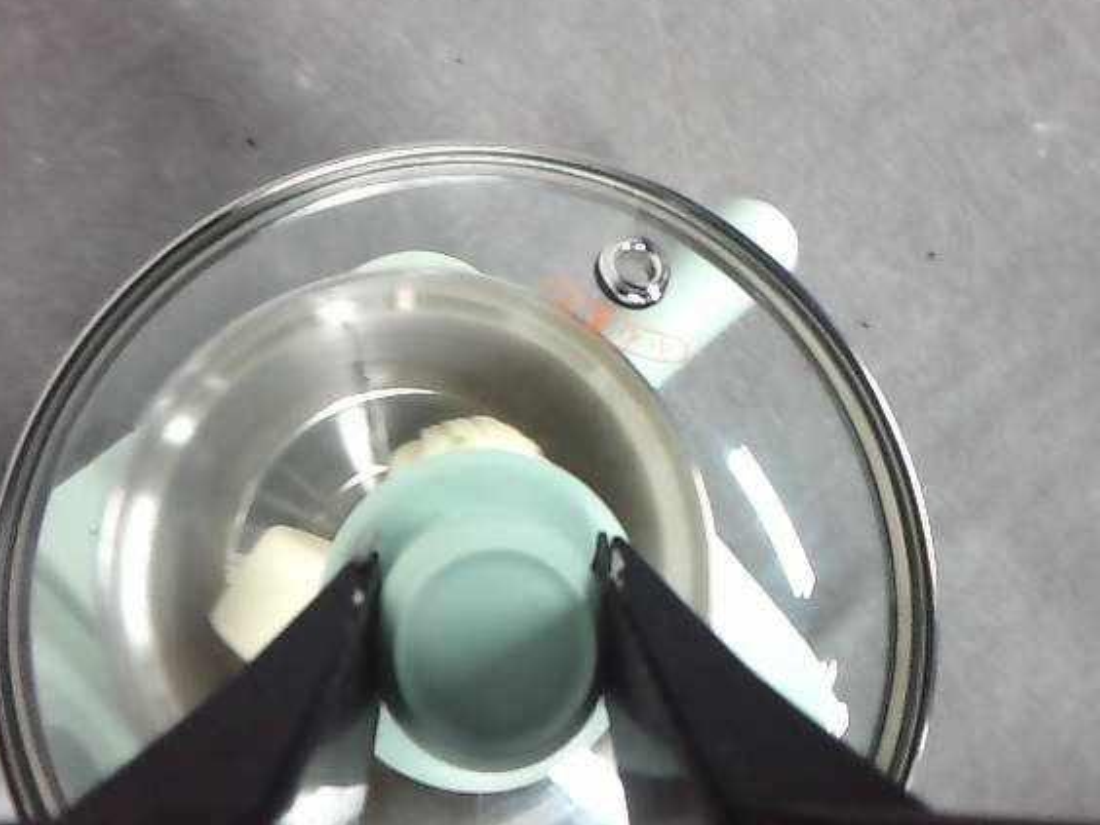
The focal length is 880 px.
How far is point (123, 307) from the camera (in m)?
0.16
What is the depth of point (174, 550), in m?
0.17
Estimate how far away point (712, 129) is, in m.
0.43
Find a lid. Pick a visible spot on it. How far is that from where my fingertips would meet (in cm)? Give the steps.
Where the fingertips would meet: pixel (497, 574), depth ~ 12.3 cm
Lid: pixel (238, 398), depth ~ 17.0 cm
Ahead = object depth - fingertip depth = 17.0 - 12.3 = 4.7 cm
Right of the fingertips ~ -4.9 cm
Down from the fingertips ~ -2.3 cm
Distance = sqrt(ahead**2 + right**2 + down**2) = sqrt(4.7**2 + (-4.9)**2 + (-2.3)**2) = 7.2 cm
